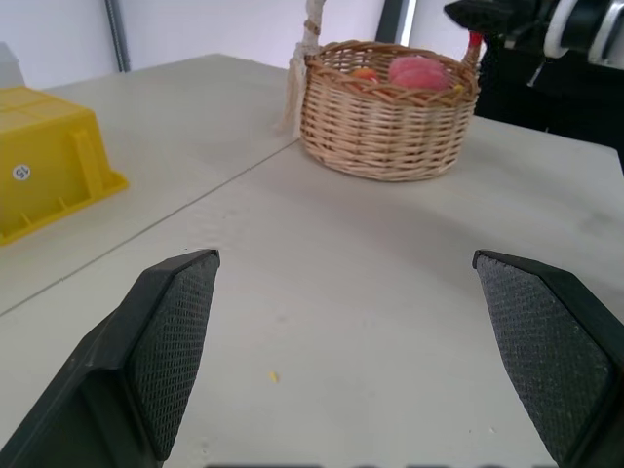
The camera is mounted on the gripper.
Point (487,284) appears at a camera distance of 9.8cm.
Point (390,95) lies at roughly 36.1cm from the camera.
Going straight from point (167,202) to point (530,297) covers 33.8cm.
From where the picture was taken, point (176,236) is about 32.6cm away.
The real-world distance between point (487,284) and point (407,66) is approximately 38.6cm.
